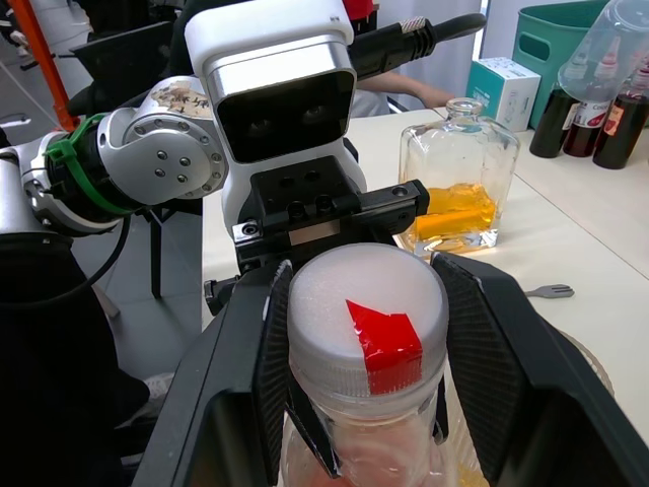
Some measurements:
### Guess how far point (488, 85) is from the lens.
Approx. 58.9 centimetres

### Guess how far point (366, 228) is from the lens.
Approx. 13.6 centimetres

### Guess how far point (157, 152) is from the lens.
Approx. 20.7 centimetres

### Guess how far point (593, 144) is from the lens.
Approx. 51.7 centimetres

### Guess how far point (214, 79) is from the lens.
Approx. 9.7 centimetres

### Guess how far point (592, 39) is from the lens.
Approx. 44.1 centimetres

